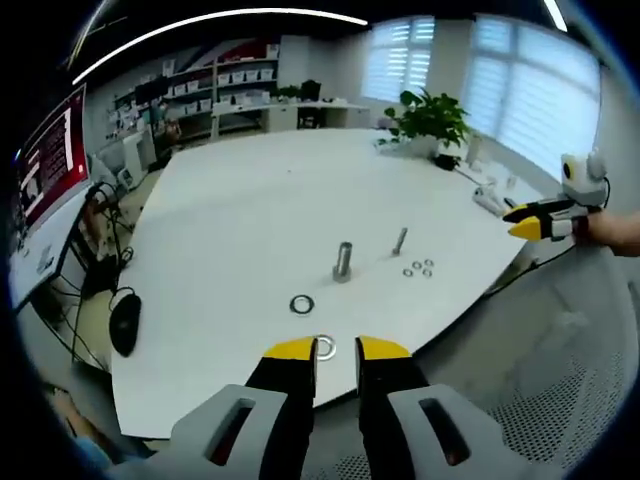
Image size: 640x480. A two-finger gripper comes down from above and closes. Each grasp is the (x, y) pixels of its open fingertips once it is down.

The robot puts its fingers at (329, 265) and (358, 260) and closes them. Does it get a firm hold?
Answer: Yes

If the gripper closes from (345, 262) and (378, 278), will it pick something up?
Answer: No

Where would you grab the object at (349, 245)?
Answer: [[326, 260], [359, 260]]

